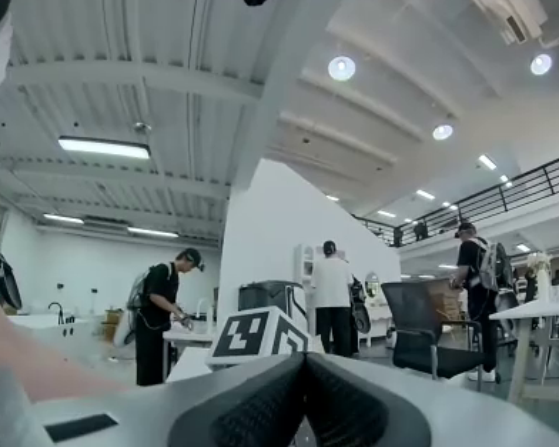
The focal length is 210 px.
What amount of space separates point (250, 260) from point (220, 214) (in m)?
1.89

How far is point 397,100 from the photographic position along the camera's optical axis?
16.104 feet

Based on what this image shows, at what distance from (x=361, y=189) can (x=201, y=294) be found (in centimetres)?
687.3

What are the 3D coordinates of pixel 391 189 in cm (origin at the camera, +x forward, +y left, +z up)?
(704.3, -394.0, 130.2)

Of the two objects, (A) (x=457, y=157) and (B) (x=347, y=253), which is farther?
(A) (x=457, y=157)

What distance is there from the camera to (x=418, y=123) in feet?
17.73

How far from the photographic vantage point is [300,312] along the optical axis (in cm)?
235.6

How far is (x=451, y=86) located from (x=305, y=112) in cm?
388.5

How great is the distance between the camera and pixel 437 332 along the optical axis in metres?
1.20

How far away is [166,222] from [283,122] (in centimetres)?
399.0

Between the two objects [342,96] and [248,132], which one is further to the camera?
[342,96]

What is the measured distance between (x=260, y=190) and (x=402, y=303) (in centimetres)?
285.3

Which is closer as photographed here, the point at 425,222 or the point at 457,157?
the point at 457,157

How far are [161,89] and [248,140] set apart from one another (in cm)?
100.9

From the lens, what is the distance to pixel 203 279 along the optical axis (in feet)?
16.28

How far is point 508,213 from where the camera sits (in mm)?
3425

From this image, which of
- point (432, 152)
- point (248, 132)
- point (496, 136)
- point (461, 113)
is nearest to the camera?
point (248, 132)

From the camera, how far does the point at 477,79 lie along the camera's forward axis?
11.529 ft

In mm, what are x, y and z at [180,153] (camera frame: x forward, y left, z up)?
(2793, 1331, 945)

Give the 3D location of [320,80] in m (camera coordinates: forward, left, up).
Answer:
(4.781, -0.891, 3.503)

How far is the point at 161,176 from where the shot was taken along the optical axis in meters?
3.14

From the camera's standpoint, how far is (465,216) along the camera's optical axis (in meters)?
5.07

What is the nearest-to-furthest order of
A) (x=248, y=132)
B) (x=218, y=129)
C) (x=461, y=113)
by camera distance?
(x=248, y=132) → (x=218, y=129) → (x=461, y=113)
